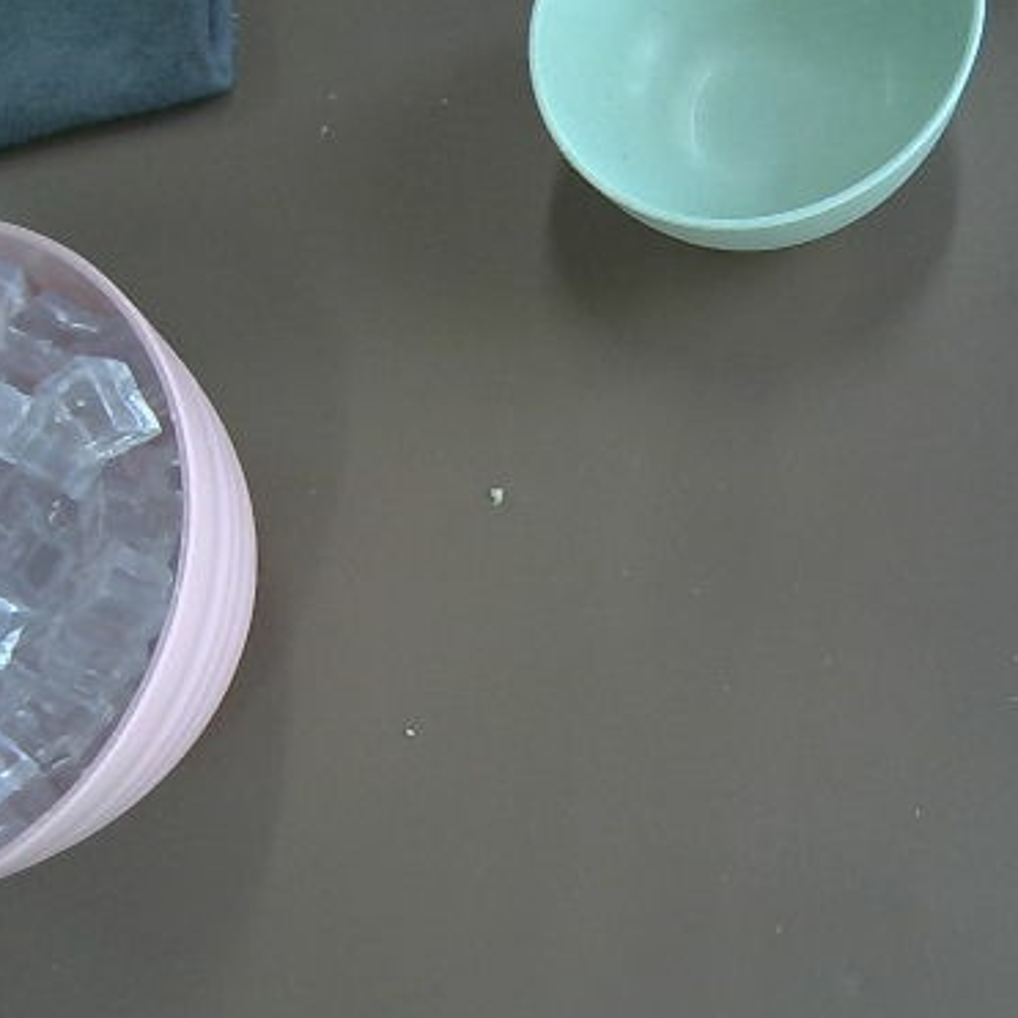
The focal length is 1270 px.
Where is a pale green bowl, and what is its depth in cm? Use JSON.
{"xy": [747, 80], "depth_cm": 41.9}
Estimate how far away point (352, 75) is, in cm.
46.4
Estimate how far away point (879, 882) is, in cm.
37.3
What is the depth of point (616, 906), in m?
0.387
